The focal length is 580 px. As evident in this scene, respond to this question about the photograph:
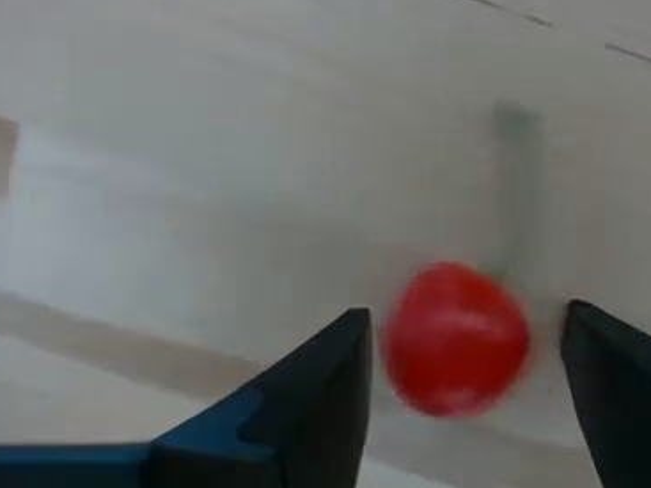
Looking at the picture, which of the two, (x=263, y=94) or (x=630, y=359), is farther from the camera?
(x=263, y=94)

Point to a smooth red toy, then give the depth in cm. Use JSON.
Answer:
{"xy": [454, 338], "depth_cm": 9.7}

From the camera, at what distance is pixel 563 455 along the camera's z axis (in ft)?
0.35

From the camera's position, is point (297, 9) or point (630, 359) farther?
point (297, 9)

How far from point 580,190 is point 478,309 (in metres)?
0.03

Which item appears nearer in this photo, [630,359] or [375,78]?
[630,359]

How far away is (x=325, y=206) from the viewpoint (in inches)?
4.39

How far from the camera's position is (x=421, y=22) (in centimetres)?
10.2

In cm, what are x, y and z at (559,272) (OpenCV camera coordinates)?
(4.4, 0.5, 10.3)

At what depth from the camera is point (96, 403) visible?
130 mm

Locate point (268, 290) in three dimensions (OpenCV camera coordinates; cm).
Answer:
(-1.1, 0.9, 11.7)

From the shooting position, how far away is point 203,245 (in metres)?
0.12

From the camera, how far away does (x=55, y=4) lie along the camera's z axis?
11.8 cm

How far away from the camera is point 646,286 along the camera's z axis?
99mm

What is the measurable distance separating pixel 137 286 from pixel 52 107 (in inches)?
1.54

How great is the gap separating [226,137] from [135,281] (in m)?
0.04

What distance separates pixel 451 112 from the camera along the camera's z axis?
0.10 meters

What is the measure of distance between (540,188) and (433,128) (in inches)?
0.89
